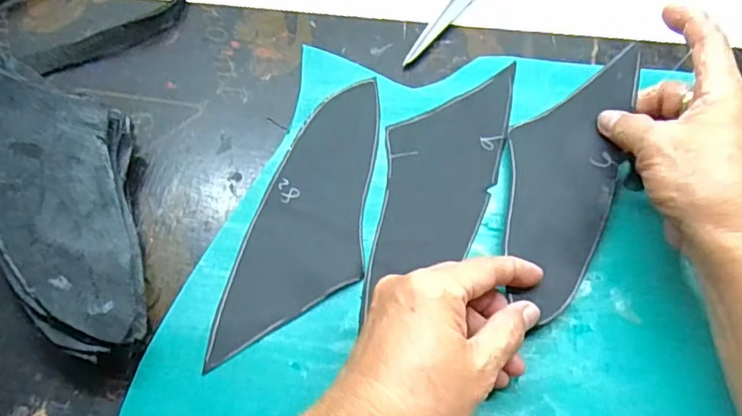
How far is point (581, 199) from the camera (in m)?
0.35
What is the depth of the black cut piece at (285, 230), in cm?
35.4
